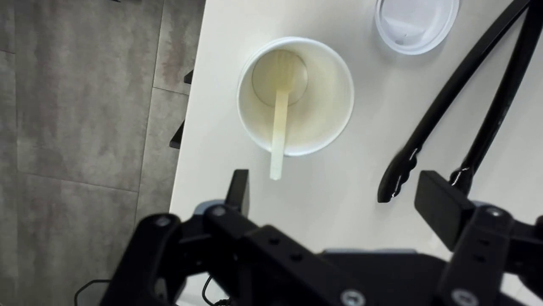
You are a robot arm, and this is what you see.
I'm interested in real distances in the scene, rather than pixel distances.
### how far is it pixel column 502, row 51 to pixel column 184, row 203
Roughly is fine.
roughly 43 centimeters

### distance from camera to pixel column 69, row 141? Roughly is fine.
roughly 123 centimeters

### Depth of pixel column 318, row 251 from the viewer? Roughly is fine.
roughly 45 centimeters

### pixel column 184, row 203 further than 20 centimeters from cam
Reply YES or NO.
YES

